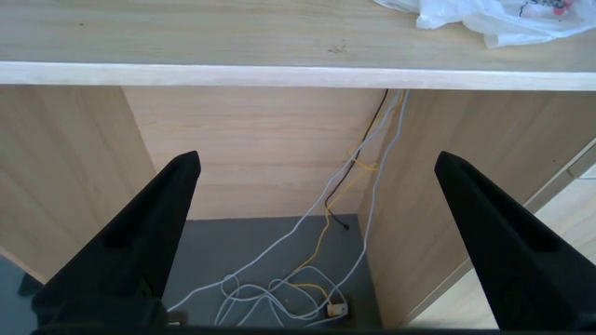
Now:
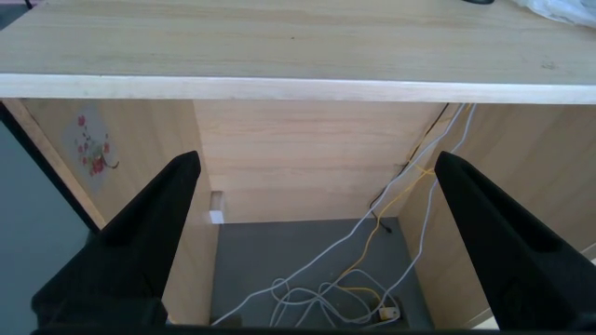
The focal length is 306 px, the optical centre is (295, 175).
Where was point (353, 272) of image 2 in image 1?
[305, 268]
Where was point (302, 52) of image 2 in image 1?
[60, 35]
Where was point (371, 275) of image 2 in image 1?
[322, 272]
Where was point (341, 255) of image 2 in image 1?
[294, 251]
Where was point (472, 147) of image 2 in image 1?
[406, 141]
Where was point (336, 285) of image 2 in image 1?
[286, 281]
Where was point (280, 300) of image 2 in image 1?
[229, 295]
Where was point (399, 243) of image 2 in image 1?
[355, 240]
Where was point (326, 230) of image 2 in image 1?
[282, 226]
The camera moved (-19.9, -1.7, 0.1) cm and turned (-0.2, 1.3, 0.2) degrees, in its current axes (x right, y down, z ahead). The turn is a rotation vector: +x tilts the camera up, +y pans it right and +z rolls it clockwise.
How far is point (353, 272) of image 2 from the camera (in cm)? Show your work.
Same point in image 1: (305, 268)
Lens distortion: small
Without the rotation = (305, 268) rotated by (0.2, -1.3, -0.2) degrees = (298, 267)
Shift in x = 298 − 353 = -55 px
Pixels from centre = 298 − 295 = 3 px
Depth = (focal length × move right − pixels from centre × move ahead) / shift = (306 × (-19.9) − 3 × 0.1) / (-55) = (-6089.4 − 0.3) / (-55) = -6089.7 / (-55) = 110.7 cm
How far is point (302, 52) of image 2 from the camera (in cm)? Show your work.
Same point in image 1: (60, 35)
Lens distortion: small
Without the rotation = (60, 35) rotated by (0.2, -1.3, -0.2) degrees = (48, 32)
Shift in x = 48 − 302 = -254 px
Pixels from centre = 48 − 295 = -247 px
Depth = (focal length × move right − pixels from centre × move ahead) / shift = (306 × (-19.9) − (-247) × 0.1) / (-254) = (-6089.4 − (-24.7)) / (-254) = -6064.7 / (-254) = 23.9 cm
